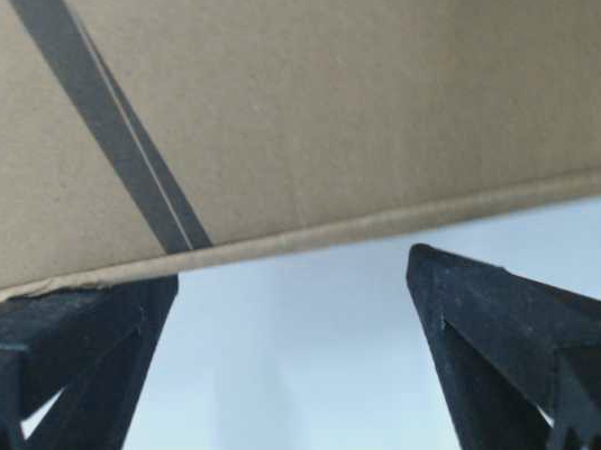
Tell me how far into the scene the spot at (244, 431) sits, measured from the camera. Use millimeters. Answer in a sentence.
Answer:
Along the camera's viewing axis, the spot at (244, 431) is 297 millimeters out.
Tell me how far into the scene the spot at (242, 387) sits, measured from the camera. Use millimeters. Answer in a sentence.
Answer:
Along the camera's viewing axis, the spot at (242, 387) is 293 millimeters out.
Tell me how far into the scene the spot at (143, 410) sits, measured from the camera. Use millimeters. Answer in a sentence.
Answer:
Along the camera's viewing axis, the spot at (143, 410) is 288 millimeters out.
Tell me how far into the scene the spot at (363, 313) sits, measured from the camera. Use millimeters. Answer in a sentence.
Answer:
Along the camera's viewing axis, the spot at (363, 313) is 294 millimeters out.
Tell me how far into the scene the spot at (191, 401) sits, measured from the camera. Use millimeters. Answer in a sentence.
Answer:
Along the camera's viewing axis, the spot at (191, 401) is 291 millimeters out.
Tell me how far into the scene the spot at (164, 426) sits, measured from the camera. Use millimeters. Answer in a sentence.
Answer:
Along the camera's viewing axis, the spot at (164, 426) is 291 millimeters out.
